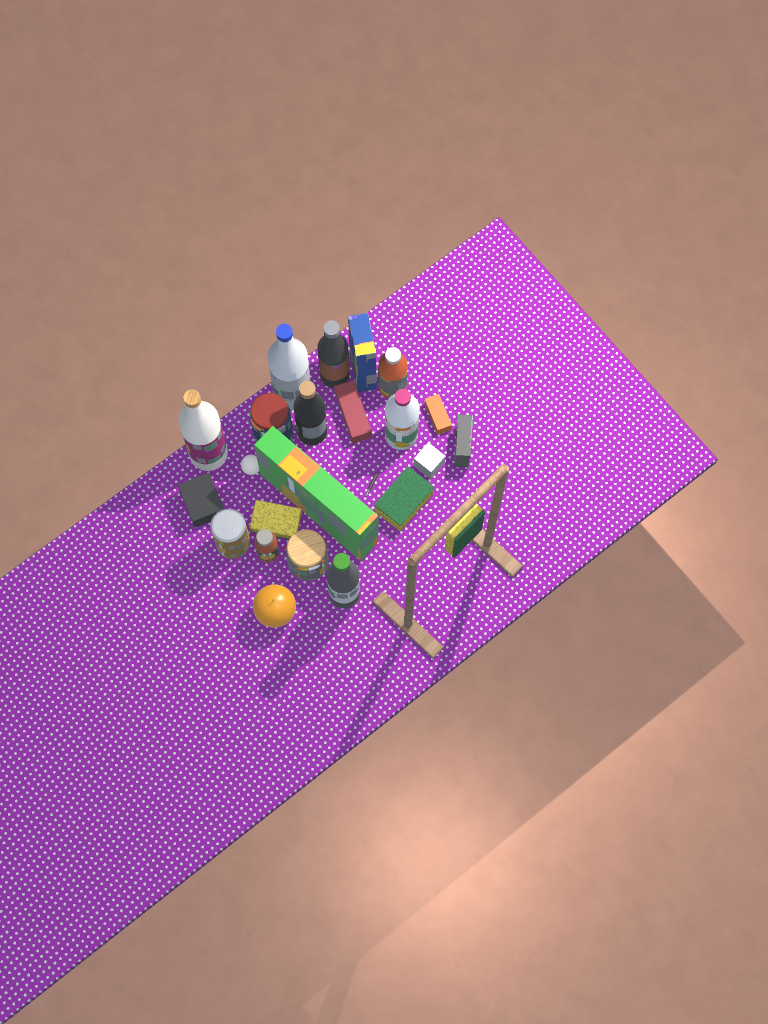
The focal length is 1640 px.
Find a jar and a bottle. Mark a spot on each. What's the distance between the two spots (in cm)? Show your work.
Jar: at (307, 555), depth ≈ 307.8 cm
Bottle: at (343, 582), depth ≈ 299.7 cm
Difference across the image ≈ 8.4 cm
Depth difference = 307.8 - 299.7 = 8.1 cm
Straight-line distance = √(difference across the image² + depth difference²) = √(8.4² + 8.1²) = 11.7 cm
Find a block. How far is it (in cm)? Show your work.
Position in the image: (438, 414)
Opposite edges: (431, 397), (445, 431)
Span in pixels = √((445 - 431)² + (431 - 397)²) = 37 px
Actual span ≈ 7.6 cm
Depth = focal length × actual span / span in pixels = 1640 × 7.6 / 37 = 336.9 cm
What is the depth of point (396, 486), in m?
3.181
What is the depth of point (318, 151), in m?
4.179
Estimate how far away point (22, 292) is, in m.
4.060
